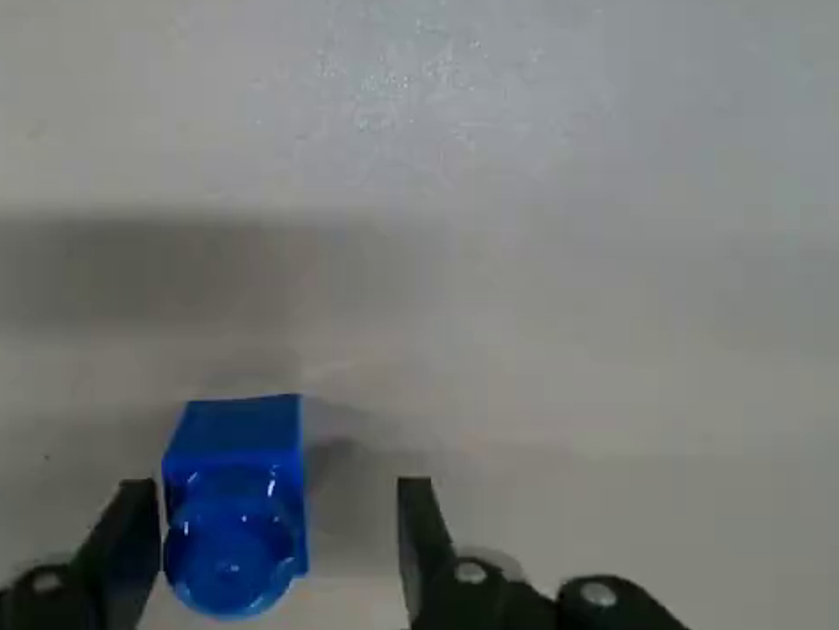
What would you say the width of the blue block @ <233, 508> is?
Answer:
Around 2.9 centimeters
